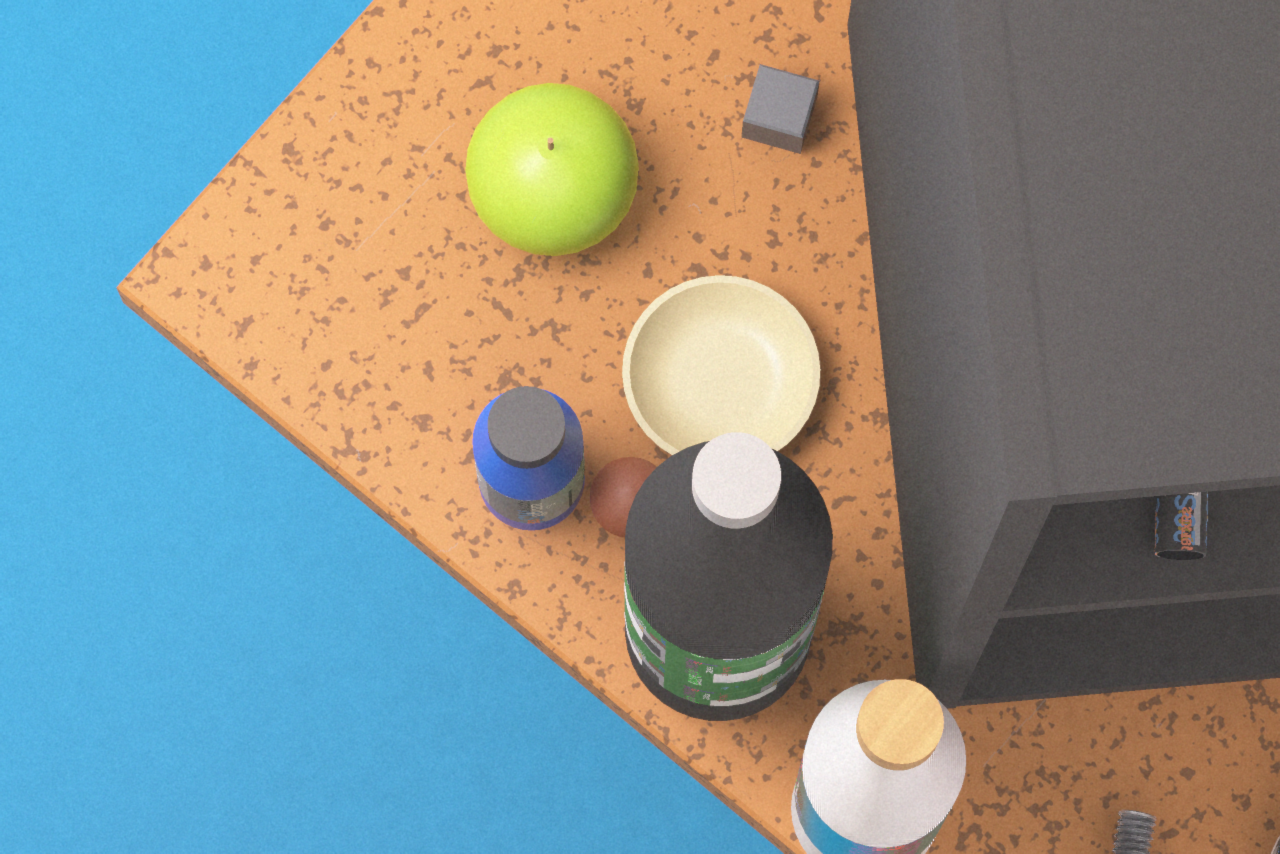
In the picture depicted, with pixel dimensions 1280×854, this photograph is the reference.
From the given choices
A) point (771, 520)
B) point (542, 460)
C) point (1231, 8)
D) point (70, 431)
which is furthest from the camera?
point (70, 431)

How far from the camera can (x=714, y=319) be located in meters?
1.79

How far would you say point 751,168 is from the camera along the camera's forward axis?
1814 millimetres

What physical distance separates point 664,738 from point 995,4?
46.8cm

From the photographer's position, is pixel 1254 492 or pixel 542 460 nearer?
pixel 1254 492

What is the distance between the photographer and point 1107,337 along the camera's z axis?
136.4 centimetres

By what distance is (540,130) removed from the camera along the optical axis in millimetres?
1750

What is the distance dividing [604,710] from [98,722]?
0.971ft

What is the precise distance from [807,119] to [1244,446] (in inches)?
18.55

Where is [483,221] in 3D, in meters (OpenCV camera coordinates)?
(-0.064, -0.084, 1.778)

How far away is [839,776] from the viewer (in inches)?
62.75

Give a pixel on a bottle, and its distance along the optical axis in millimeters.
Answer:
[878,771], 1556 millimeters

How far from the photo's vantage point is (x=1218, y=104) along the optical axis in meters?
1.38

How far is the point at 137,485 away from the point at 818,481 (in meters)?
0.88

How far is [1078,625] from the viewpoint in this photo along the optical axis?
1.76 m

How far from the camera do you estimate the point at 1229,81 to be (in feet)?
4.53

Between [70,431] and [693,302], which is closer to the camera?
[693,302]

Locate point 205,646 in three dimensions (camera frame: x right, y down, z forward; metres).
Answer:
(-0.255, 0.129, 2.559)
